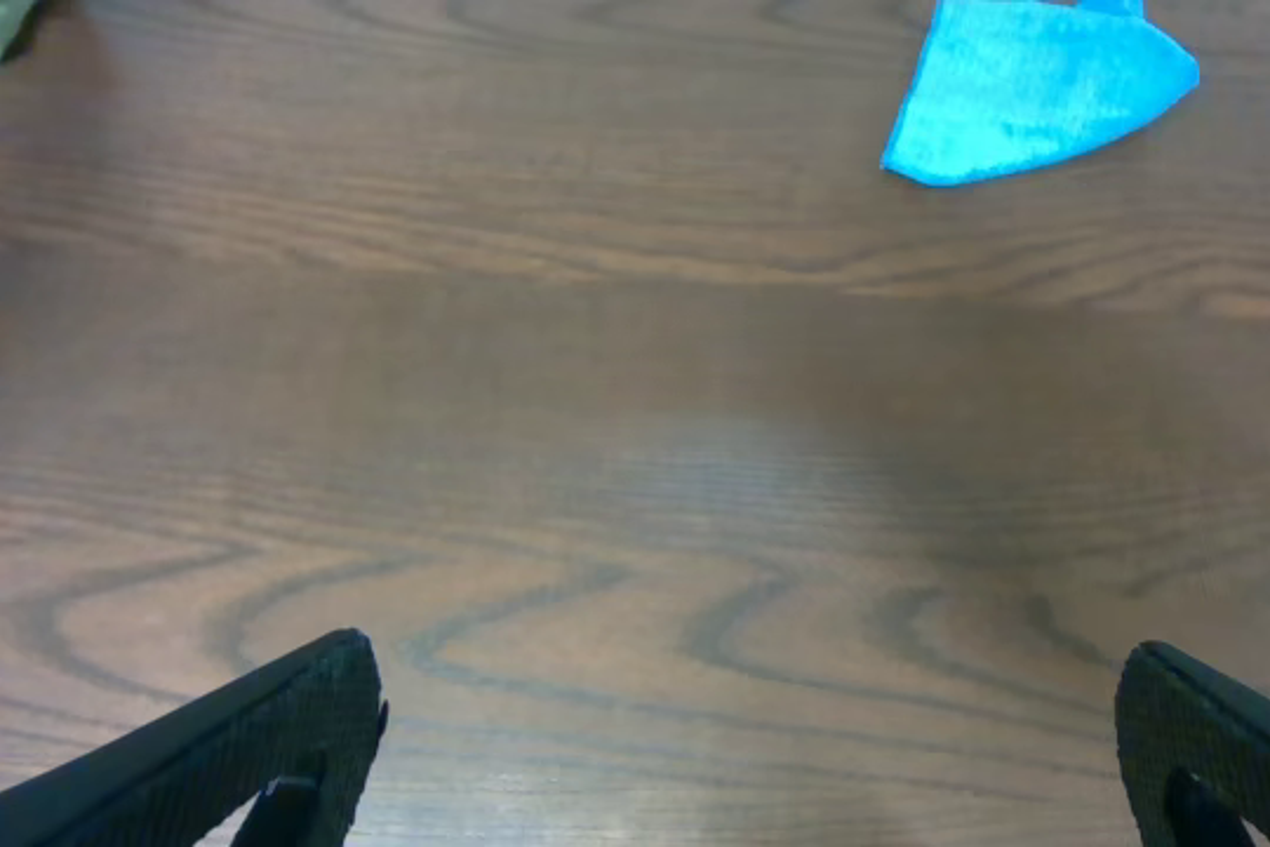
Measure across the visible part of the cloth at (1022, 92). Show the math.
Actual span ≈ 18.2 cm
Endpoints: (911, 92), (1186, 92)
Span in the image = 1186 − 911 = 275 px
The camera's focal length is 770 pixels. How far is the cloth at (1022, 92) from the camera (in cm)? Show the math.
Distance from the camera = focal length × actual span ÷ span in the image = 770 × 18.2 ÷ 275 = 51.0 cm
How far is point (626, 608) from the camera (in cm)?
38.4
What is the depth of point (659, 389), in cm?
43.7
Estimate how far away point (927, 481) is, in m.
0.417
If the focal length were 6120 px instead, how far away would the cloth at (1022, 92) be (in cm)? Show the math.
Distance from the camera = focal length × actual span ÷ span in the image = 6120 × 18.2 ÷ 275 = 405.0 cm
